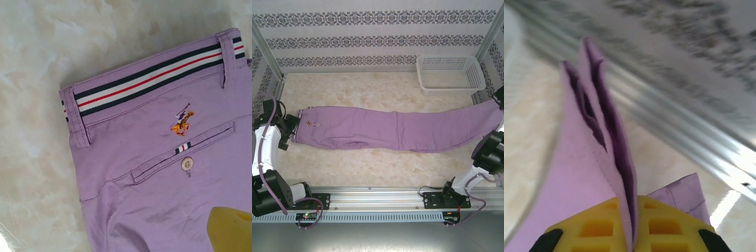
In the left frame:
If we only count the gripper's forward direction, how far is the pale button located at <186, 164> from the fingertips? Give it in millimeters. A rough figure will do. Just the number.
133
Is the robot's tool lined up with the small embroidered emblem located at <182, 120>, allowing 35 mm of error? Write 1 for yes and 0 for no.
0
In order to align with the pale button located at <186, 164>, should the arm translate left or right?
right
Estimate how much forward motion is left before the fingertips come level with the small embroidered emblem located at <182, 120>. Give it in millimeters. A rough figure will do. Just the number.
139
